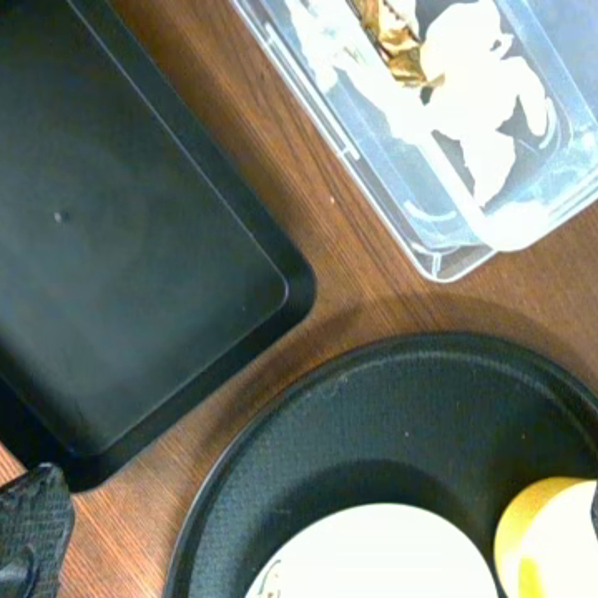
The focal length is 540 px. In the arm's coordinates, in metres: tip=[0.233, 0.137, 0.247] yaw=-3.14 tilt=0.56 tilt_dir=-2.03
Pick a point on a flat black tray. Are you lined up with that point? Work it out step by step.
Flat black tray: at (53, 249)
Going straight down, the gripper lands at: (226, 369)
Offset right in the picture: about -0.100 m
Offset up in the picture: about 0.070 m
Picture right, in the arm's axes = (cos(yaw), sin(yaw)) = (cos(-3.14), sin(-3.14)) = (-1.000, -0.002)
Picture up, in the arm's axes = (-sin(yaw), cos(yaw)) = (0.002, -1.000)
Move = offset right * picture right + offset up * picture up = -0.100 * (-1.000, -0.002) + 0.070 * (0.002, -1.000) = (0.100, -0.070) m
Target = tip + move = (0.233, 0.137) + (0.100, -0.070) = (0.333, 0.067) m
Length of the move = sqrt(0.100^2 + (-0.070)^2) = 0.122 m
Lined up (within 0.02 m)? 0.122 >= 0.02, so no
